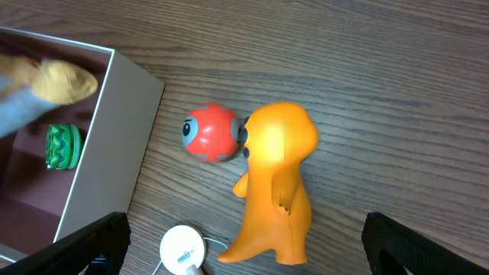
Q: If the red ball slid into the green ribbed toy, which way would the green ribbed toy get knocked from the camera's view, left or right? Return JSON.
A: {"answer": "left"}
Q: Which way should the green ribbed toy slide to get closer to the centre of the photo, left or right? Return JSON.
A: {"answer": "right"}
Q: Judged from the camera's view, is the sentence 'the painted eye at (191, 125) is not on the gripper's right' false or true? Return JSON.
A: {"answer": "true"}
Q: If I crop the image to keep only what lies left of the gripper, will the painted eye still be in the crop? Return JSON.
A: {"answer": "yes"}
